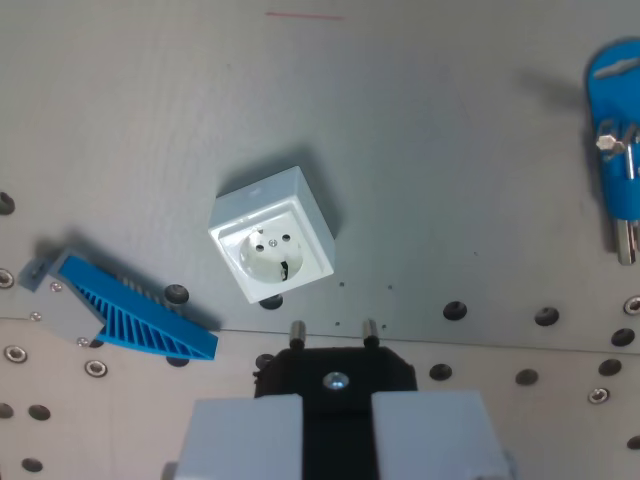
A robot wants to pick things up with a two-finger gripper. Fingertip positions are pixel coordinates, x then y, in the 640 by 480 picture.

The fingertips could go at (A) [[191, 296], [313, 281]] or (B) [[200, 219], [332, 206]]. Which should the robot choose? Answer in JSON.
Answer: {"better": "B", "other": "slips"}

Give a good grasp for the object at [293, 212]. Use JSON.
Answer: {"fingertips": [[247, 178], [336, 263]]}

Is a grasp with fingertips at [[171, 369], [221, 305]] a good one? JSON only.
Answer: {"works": false, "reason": "off_balance"}

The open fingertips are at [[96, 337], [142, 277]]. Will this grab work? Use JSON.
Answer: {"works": true}

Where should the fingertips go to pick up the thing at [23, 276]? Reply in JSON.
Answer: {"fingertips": [[96, 340], [144, 272]]}

